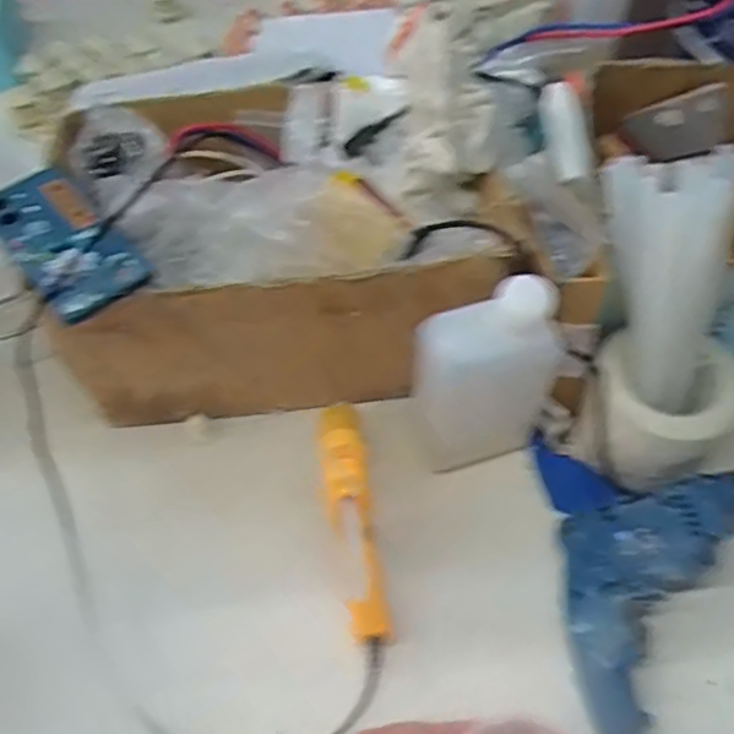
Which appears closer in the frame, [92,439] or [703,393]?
[703,393]

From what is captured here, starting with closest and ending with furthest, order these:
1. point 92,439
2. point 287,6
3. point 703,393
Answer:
point 703,393 < point 92,439 < point 287,6

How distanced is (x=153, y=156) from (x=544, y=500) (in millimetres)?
466

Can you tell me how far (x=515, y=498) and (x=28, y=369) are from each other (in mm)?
502

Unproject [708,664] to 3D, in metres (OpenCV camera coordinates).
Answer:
(0.280, 0.244, 0.595)

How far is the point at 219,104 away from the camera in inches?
26.36

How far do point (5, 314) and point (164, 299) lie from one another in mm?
219

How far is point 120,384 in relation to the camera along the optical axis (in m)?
0.651

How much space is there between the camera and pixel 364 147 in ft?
2.246

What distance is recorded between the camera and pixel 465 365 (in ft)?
1.833

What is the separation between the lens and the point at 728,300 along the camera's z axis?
2.026ft

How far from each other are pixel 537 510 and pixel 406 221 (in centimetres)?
28.4

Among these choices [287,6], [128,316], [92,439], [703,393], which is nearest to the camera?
[128,316]

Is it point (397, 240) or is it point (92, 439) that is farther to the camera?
point (92, 439)

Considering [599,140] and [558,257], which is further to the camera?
[599,140]

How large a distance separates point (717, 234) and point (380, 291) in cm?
24.6

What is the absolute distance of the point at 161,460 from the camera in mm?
697

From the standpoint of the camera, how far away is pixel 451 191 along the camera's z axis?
2.133 ft

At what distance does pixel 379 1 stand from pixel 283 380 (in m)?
0.614

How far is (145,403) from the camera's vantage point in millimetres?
679

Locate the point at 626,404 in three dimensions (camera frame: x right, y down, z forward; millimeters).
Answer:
(215, 31, 602)

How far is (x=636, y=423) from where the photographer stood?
59.8cm

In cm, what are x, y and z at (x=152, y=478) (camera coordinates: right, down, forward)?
(-19.9, 10.3, 68.5)
